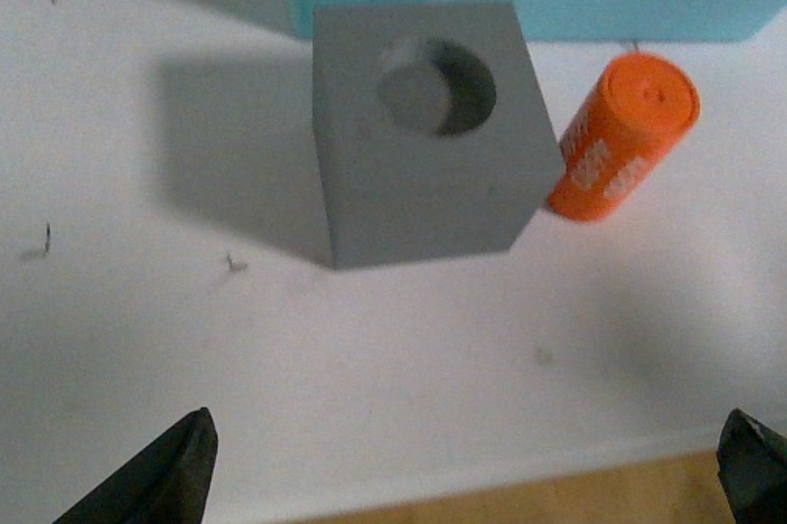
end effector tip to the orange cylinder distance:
21.1 centimetres.
